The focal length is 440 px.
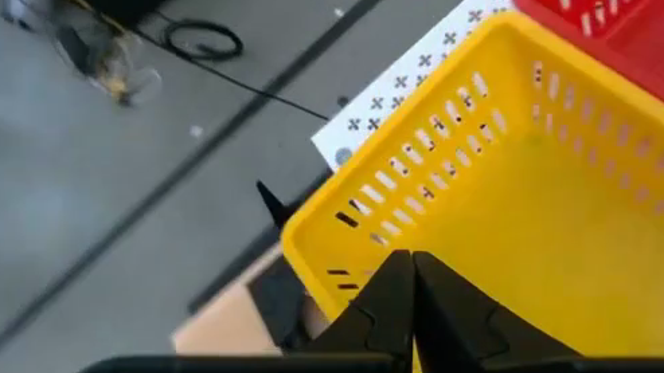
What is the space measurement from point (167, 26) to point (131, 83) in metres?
0.31

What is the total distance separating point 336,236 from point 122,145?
1963mm

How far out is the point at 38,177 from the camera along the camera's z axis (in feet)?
7.07

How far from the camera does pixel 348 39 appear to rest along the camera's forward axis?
1.53 meters

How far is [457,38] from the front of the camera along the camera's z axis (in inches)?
8.38

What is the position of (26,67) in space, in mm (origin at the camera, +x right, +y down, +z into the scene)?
(-1656, -646, 2537)

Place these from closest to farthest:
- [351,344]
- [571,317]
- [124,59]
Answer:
[351,344] < [571,317] < [124,59]

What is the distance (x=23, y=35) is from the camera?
104.89 inches

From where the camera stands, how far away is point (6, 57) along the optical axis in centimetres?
268.6

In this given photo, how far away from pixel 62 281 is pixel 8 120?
1.15 m

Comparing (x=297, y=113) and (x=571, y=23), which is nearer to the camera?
(x=571, y=23)

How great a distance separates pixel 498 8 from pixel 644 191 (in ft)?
0.37

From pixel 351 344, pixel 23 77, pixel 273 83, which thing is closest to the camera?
pixel 351 344

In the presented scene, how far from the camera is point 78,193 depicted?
6.435 feet

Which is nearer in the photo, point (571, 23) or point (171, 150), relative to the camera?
point (571, 23)

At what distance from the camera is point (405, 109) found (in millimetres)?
149

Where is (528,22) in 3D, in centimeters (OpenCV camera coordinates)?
(6.3, -5.3, 13.5)

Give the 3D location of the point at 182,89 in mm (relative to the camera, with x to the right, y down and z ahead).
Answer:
(-601, -393, 1834)

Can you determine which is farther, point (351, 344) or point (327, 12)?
point (327, 12)

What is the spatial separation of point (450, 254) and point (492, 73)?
7.5cm

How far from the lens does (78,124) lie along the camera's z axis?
2.13m

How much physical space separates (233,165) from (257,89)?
1.044 feet

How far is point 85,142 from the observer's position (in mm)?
2051
